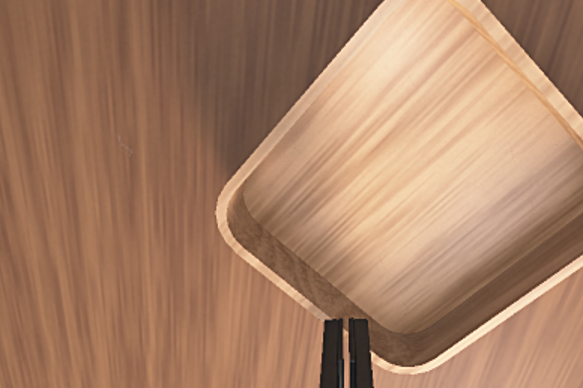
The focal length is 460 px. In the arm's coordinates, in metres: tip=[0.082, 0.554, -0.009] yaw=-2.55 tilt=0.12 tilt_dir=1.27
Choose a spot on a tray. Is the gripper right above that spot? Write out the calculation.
Tray: at (427, 182)
Where the gripper would land: (347, 334)
Error right in the image ≈ 0.026 m
Error up in the image ≈ 0.051 m
Image right, in the arm's axes = (cos(yaw), sin(yaw)) = (cos(-2.55), sin(-2.55)) = (-0.830, -0.558)
Image up, in the arm's axes = (-sin(yaw), cos(yaw)) = (0.558, -0.830)
Move = error right × image right + error up × image up = 0.026 × (-0.830, -0.558) + 0.051 × (0.558, -0.830) = (0.007, -0.057) m
New position = tip + move = (0.082, 0.554) + (0.007, -0.057) = (0.089, 0.497) m
Length of the move = √(0.007² + (-0.057)²) = 0.057 m
Lined up (within 0.02 m)? 0.057 ≥ 0.02, so no
